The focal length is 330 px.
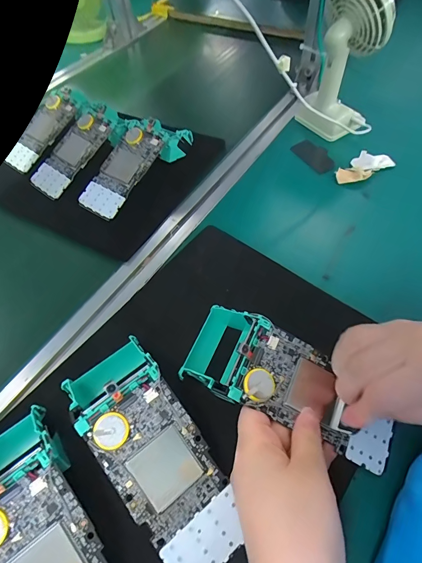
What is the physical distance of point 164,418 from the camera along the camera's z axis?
9.62 inches

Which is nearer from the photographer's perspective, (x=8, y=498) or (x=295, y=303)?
(x=8, y=498)

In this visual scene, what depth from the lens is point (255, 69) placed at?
0.75 m

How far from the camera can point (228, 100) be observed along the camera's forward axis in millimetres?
858

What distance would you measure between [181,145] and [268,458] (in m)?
0.40

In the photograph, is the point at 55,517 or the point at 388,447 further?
the point at 388,447

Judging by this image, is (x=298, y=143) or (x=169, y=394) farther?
(x=298, y=143)

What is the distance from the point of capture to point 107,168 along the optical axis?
1.420ft

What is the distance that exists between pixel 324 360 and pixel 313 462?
87mm

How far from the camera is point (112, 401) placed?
0.24 metres

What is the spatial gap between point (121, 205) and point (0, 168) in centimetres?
21.7

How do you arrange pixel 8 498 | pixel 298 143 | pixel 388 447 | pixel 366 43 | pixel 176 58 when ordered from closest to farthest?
pixel 8 498 < pixel 388 447 < pixel 366 43 < pixel 298 143 < pixel 176 58

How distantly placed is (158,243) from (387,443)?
0.988 ft

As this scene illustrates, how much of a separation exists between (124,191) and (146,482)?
323 millimetres

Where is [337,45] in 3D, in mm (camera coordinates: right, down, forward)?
(154, -288, 398)

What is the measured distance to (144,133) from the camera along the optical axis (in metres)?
0.43

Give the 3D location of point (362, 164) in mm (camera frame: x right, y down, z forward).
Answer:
(205, -159, 443)

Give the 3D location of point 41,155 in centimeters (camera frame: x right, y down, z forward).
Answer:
(-24.6, -18.3, 47.4)

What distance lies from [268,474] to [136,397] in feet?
0.35

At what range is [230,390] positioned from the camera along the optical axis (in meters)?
0.24

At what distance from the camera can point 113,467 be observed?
0.23 metres

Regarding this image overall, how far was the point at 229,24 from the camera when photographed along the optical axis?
0.69m

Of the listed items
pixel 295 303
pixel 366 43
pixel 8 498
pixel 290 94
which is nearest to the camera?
pixel 8 498
